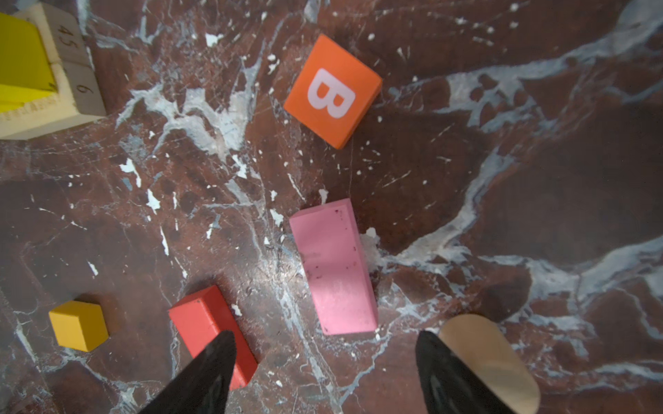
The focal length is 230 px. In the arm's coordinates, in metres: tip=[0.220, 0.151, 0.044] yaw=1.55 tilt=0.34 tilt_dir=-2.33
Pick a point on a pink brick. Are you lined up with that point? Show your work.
Pink brick: pixel (333, 266)
Where the gripper would land: (333, 304)
Error right in the picture: about 0.001 m
Error up in the picture: about 0.019 m
Picture right, in the arm's axes = (cos(yaw), sin(yaw)) = (cos(1.55), sin(1.55)) = (0.021, 1.000)
Picture up, in the arm's axes = (-sin(yaw), cos(yaw)) = (-1.000, 0.021)
Move = error right * picture right + error up * picture up = 0.001 * (0.021, 1.000) + 0.019 * (-1.000, 0.021) = (-0.019, 0.001) m
Target = tip + move = (0.220, 0.151) + (-0.019, 0.001) = (0.201, 0.152) m
Distance to move = sqrt((-0.019)^2 + 0.001^2) = 0.019 m
Lined up (within 0.02 m)? 0.019 < 0.02, so yes
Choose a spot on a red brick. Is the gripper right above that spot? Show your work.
Red brick: pixel (208, 323)
Where the gripper would land: (333, 304)
Error right in the picture: about -0.075 m
Error up in the picture: about -0.024 m
Picture right, in the arm's axes = (cos(yaw), sin(yaw)) = (cos(1.55), sin(1.55)) = (0.021, 1.000)
Picture up, in the arm's axes = (-sin(yaw), cos(yaw)) = (-1.000, 0.021)
Move = error right * picture right + error up * picture up = -0.075 * (0.021, 1.000) + (-0.024) * (-1.000, 0.021) = (0.022, -0.076) m
Target = tip + move = (0.220, 0.151) + (0.022, -0.076) = (0.242, 0.075) m
Distance to move = sqrt(0.022^2 + (-0.076)^2) = 0.079 m
Lined up (within 0.02 m)? 0.079 >= 0.02, so no
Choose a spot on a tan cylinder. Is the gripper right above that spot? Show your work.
Tan cylinder: pixel (489, 361)
Where the gripper would land: (333, 304)
Error right in the picture: about 0.065 m
Error up in the picture: about -0.005 m
Picture right, in the arm's axes = (cos(yaw), sin(yaw)) = (cos(1.55), sin(1.55)) = (0.021, 1.000)
Picture up, in the arm's axes = (-sin(yaw), cos(yaw)) = (-1.000, 0.021)
Move = error right * picture right + error up * picture up = 0.065 * (0.021, 1.000) + (-0.005) * (-1.000, 0.021) = (0.006, 0.065) m
Target = tip + move = (0.220, 0.151) + (0.006, 0.065) = (0.226, 0.216) m
Distance to move = sqrt(0.006^2 + 0.065^2) = 0.065 m
Lined up (within 0.02 m)? 0.065 >= 0.02, so no
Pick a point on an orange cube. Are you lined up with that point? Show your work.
Orange cube: pixel (332, 90)
Where the gripper would land: (333, 304)
Error right in the picture: about 0.000 m
Error up in the picture: about 0.092 m
Picture right, in the arm's axes = (cos(yaw), sin(yaw)) = (cos(1.55), sin(1.55)) = (0.021, 1.000)
Picture up, in the arm's axes = (-sin(yaw), cos(yaw)) = (-1.000, 0.021)
Move = error right * picture right + error up * picture up = 0.000 * (0.021, 1.000) + 0.092 * (-1.000, 0.021) = (-0.092, 0.002) m
Target = tip + move = (0.220, 0.151) + (-0.092, 0.002) = (0.128, 0.153) m
Distance to move = sqrt((-0.092)^2 + 0.002^2) = 0.092 m
Lined up (within 0.02 m)? 0.092 >= 0.02, so no
